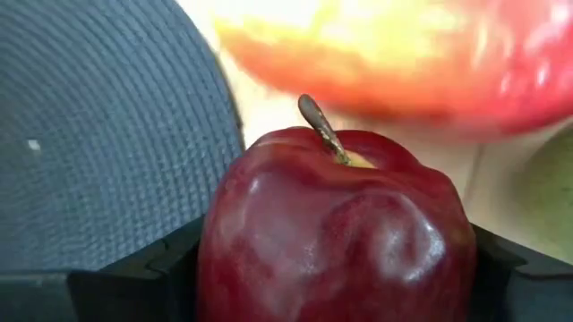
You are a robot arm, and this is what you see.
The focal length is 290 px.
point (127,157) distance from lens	14 centimetres.
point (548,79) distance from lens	7 centimetres.
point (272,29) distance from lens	8 centimetres.
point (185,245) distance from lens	7 centimetres.
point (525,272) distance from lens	6 centimetres.
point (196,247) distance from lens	7 centimetres.
